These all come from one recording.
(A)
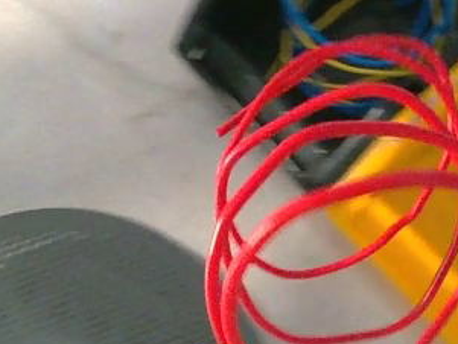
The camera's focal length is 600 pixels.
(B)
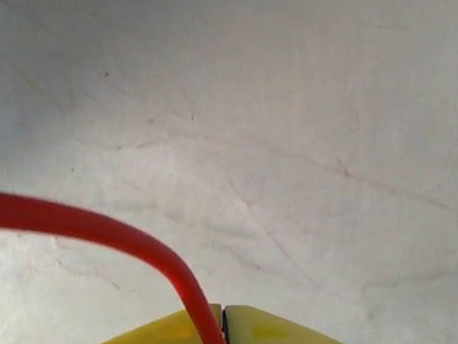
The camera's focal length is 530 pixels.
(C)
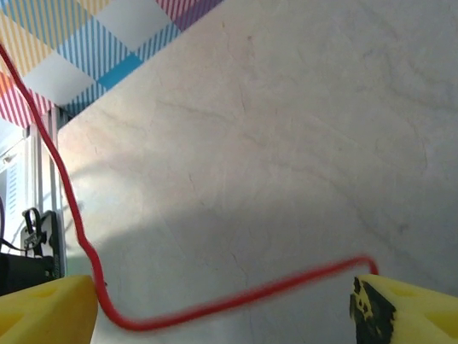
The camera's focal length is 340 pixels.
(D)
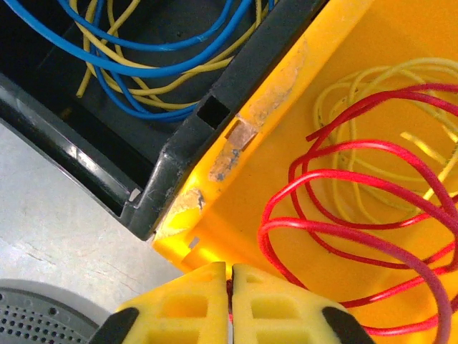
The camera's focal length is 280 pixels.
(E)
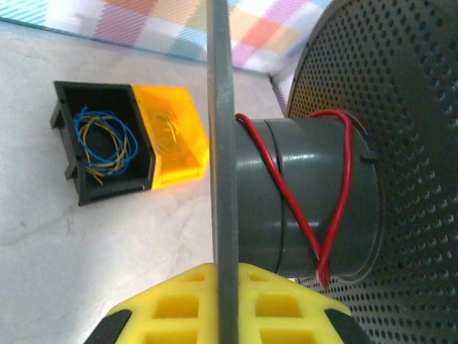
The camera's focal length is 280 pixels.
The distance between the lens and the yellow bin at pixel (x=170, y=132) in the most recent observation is 22.8 inches.
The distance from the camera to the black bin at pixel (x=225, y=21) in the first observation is 12.9 inches.
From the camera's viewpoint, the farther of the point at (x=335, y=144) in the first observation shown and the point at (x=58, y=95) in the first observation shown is the point at (x=58, y=95) in the first observation shown.
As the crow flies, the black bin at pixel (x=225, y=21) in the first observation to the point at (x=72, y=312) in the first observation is 6.8 inches.
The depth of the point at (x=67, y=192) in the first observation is 13.5 inches.
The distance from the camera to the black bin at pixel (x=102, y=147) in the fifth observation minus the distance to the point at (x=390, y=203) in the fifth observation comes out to 15.0 inches.
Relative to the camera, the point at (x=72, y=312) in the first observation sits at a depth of 10.0 inches.
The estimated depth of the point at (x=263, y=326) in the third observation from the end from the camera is 11.7 inches.
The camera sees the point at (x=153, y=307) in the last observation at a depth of 2.6 inches.
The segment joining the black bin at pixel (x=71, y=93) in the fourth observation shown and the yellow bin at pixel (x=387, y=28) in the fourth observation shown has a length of 6.7 inches.
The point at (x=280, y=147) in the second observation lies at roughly 7.7 inches from the camera.
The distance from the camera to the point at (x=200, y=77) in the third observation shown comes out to 17.6 inches.
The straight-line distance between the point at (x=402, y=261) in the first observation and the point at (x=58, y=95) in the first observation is 8.7 inches.
